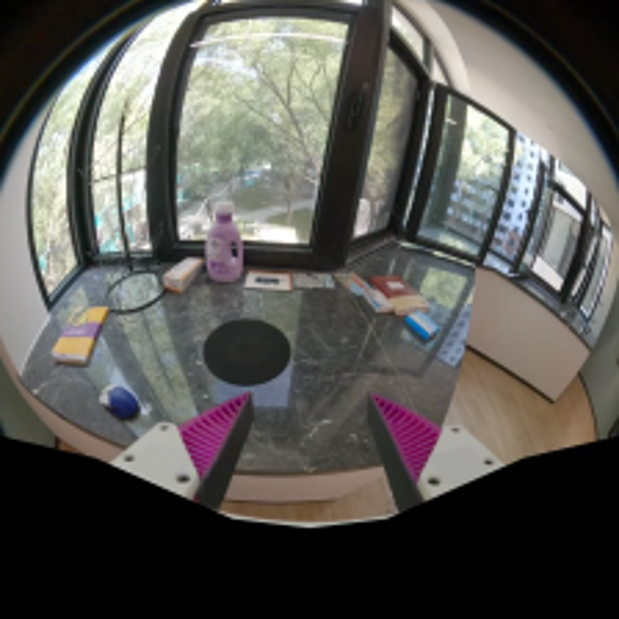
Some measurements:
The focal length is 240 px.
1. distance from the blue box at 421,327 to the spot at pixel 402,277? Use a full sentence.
The spot at pixel 402,277 lies at a distance from the blue box at 421,327 of about 377 mm.
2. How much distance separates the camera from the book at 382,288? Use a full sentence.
The camera depth at the book at 382,288 is 858 mm.
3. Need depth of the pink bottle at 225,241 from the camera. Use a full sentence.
The camera sees the pink bottle at 225,241 at a depth of 707 mm.
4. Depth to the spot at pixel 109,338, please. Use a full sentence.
From the viewpoint of this photo, the spot at pixel 109,338 is 496 mm away.
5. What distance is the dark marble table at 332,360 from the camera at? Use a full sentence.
The dark marble table at 332,360 sits 582 mm from the camera.
